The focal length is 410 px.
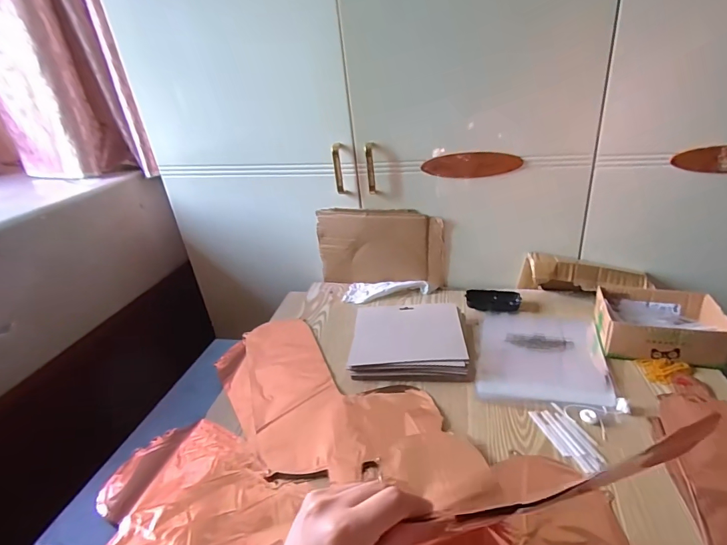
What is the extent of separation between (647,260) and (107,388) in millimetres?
1296

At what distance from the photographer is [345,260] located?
94.8 cm

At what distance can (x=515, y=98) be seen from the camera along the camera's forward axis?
748 mm

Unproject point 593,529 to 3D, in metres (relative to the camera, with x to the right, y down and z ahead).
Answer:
(0.255, 0.283, 0.426)

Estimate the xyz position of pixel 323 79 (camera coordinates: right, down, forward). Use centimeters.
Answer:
(-10.5, -52.7, 113.2)

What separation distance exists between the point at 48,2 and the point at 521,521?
1443mm

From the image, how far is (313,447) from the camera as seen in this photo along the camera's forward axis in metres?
0.57

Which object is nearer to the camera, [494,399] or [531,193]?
[494,399]

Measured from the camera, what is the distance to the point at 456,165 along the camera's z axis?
81.2 cm

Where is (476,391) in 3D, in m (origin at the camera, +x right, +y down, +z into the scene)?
(0.181, 0.189, 0.632)

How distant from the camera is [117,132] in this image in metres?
1.19

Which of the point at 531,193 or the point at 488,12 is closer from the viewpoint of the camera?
the point at 488,12

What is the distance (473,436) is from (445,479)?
0.279 feet

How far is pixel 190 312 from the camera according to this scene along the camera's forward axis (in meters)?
1.30

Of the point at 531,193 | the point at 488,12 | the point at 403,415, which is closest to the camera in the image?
the point at 403,415

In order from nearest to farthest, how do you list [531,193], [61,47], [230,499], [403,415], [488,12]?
[230,499], [403,415], [488,12], [531,193], [61,47]

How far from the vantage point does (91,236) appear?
1.03 metres

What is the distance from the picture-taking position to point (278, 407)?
0.65 metres

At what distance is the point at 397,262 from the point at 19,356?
800mm

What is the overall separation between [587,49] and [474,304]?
503 millimetres

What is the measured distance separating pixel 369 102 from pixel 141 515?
731mm

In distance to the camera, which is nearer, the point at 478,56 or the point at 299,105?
the point at 478,56

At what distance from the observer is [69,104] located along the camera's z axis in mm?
1094
